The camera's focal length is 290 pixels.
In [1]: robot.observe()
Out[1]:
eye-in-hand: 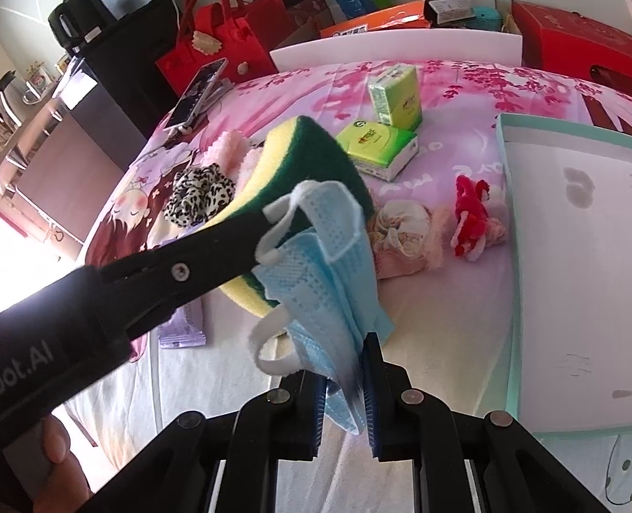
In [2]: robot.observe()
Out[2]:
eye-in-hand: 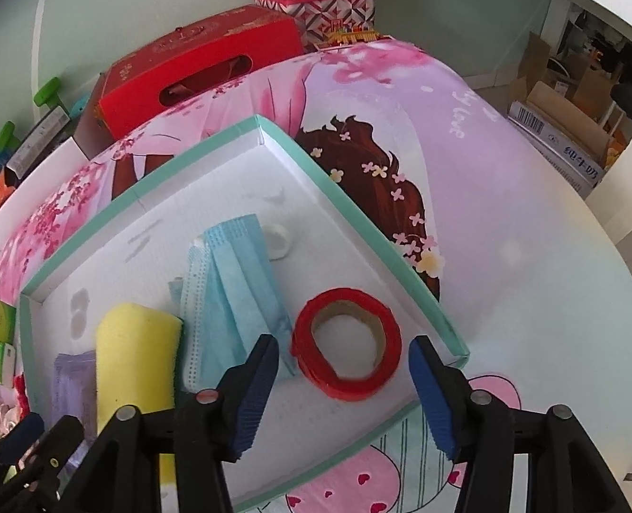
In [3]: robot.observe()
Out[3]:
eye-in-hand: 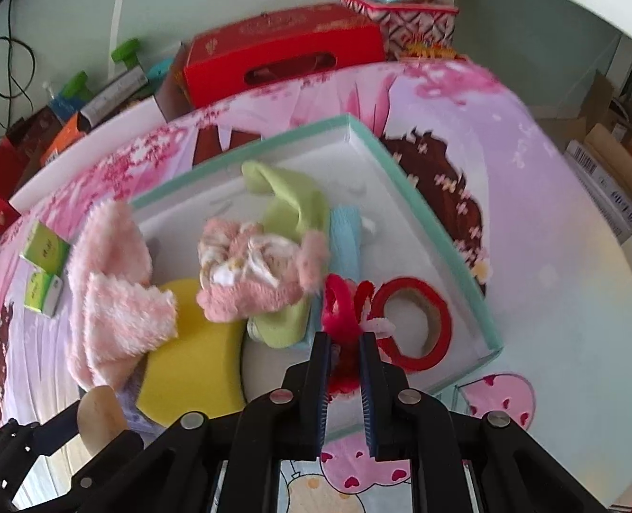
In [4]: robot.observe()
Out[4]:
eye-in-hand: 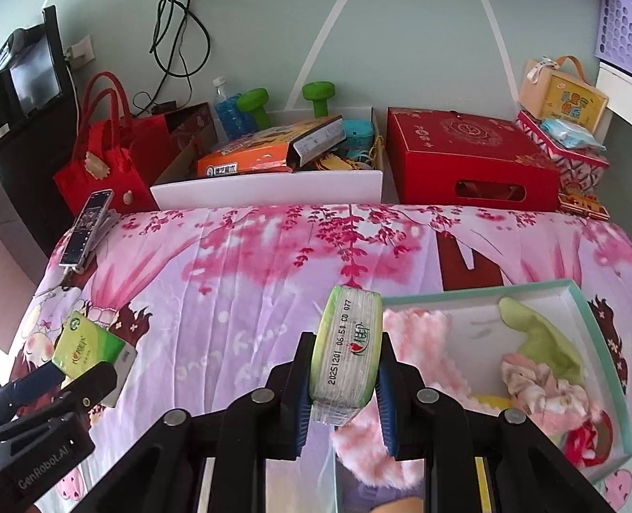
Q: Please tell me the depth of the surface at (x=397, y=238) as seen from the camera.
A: 0.365 metres.
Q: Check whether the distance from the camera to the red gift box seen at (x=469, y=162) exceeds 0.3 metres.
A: Yes.
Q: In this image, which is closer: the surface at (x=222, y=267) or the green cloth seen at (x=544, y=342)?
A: The green cloth seen at (x=544, y=342).
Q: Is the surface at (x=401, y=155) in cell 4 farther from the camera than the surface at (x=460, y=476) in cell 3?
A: Yes.
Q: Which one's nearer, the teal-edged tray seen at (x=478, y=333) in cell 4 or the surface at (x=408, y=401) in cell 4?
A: The surface at (x=408, y=401) in cell 4.
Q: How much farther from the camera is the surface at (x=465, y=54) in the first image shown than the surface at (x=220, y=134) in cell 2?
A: 0.083 metres.
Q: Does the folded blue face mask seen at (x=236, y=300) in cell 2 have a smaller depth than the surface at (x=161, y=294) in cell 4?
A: Yes.
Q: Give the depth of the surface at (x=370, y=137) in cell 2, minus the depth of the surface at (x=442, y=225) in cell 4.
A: -0.143 metres.
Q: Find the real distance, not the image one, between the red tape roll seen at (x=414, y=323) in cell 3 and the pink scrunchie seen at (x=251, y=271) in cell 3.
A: 0.109 metres.
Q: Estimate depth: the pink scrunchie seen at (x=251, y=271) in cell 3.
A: 0.134 metres.
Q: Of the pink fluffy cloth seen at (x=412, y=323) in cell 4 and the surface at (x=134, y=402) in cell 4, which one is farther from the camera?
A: The surface at (x=134, y=402) in cell 4.
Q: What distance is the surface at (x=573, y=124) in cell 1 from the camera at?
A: 0.155 metres.
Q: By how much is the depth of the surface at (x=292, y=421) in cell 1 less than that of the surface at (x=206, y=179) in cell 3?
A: 0.180 metres.
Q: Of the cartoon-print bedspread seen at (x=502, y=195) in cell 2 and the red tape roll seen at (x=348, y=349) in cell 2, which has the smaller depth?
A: The red tape roll.
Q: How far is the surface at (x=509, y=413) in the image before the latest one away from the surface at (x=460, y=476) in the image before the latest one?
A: 0.141 metres.
